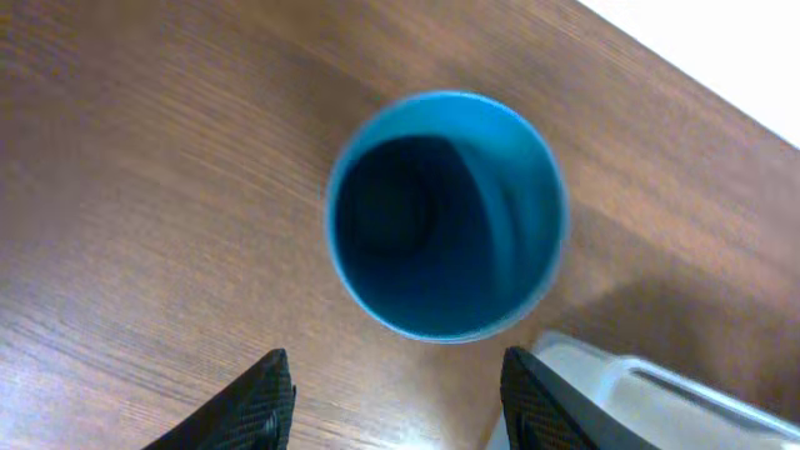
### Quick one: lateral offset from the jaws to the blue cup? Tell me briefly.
Close to 3.3 cm to the right.

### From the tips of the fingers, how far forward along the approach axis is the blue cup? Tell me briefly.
Around 18.6 cm forward.

